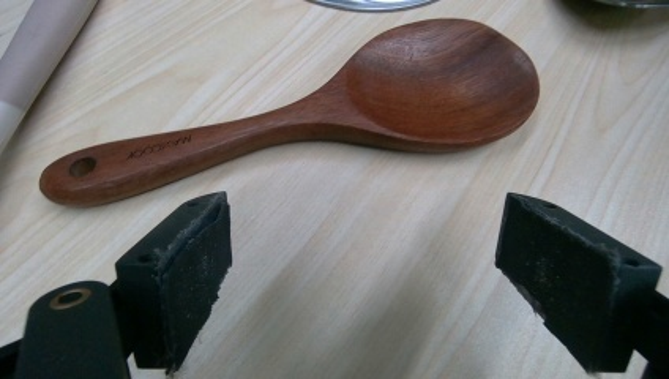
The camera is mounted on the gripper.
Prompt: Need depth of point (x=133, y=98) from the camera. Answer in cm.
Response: 16.2 centimeters.

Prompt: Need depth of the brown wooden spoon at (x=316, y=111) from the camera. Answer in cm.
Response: 14.3 centimeters.

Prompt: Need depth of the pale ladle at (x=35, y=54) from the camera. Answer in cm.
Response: 15.3 centimeters.

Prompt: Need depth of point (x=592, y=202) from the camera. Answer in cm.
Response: 14.4 centimeters.

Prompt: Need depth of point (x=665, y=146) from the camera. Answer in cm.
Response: 16.0 centimeters.

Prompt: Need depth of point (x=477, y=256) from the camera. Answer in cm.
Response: 13.1 centimeters.

